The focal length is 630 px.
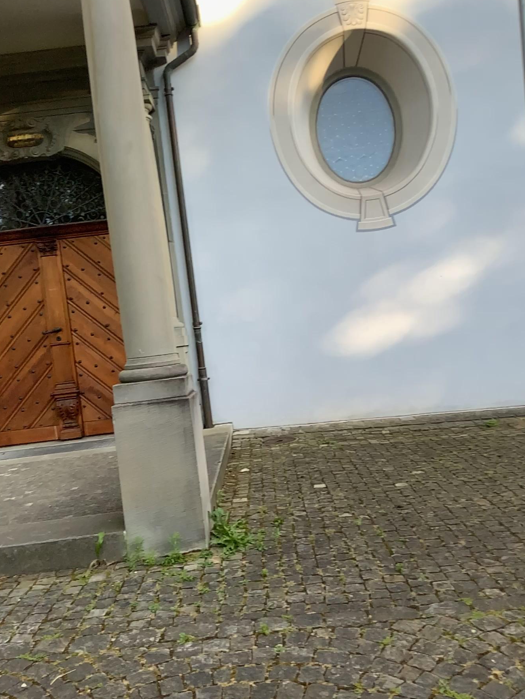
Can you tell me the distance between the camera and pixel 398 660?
2.13 metres

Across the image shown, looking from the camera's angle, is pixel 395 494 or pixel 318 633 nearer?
pixel 318 633

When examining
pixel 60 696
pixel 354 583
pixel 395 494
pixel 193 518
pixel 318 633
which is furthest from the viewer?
pixel 395 494

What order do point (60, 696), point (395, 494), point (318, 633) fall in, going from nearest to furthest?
1. point (60, 696)
2. point (318, 633)
3. point (395, 494)

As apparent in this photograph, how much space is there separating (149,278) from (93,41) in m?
1.28

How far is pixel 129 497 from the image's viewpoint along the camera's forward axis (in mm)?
3312

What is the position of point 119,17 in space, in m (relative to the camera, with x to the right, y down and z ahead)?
(-0.76, -1.77, 3.37)

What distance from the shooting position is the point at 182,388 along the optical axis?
3.38 metres

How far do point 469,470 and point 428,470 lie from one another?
0.29 meters

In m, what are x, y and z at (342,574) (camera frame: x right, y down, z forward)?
(0.36, 1.02, 2.85)

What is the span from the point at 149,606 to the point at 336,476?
2.21m

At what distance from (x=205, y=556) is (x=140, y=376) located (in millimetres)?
992

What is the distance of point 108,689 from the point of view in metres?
2.11

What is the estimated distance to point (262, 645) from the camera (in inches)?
90.4

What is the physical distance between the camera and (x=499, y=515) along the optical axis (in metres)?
3.46

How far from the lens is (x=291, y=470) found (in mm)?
4954

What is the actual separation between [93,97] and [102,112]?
0.09 m

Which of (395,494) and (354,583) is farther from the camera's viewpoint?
(395,494)

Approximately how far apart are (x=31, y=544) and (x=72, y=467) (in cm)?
124

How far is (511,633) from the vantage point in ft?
7.32

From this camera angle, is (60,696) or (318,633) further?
(318,633)

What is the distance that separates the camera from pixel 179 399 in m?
3.36

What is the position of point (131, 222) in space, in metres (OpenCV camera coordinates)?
(-0.69, -0.68, 3.35)
